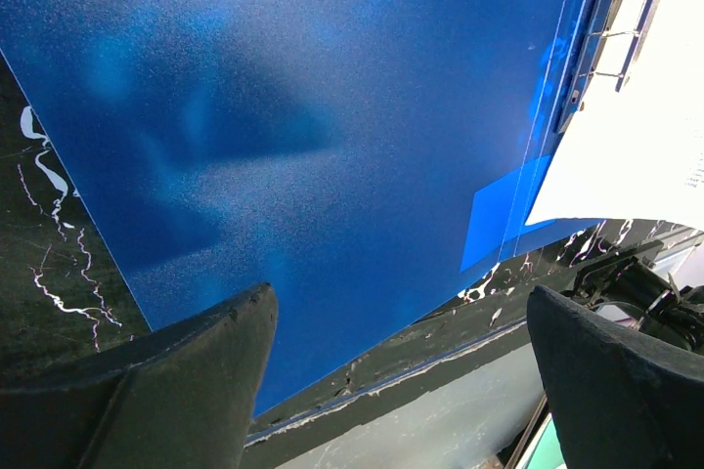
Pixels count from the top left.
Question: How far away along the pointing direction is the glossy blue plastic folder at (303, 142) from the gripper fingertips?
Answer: Roughly 7.0 cm.

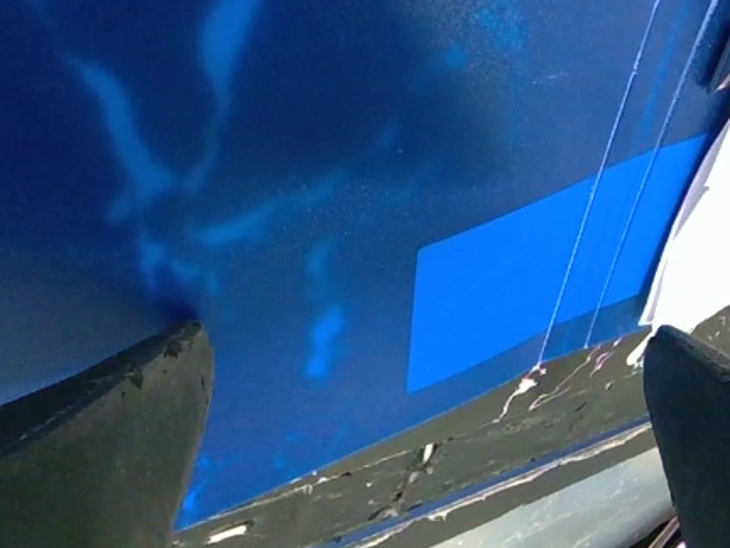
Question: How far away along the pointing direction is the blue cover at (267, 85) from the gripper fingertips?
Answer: Roughly 1.1 cm.

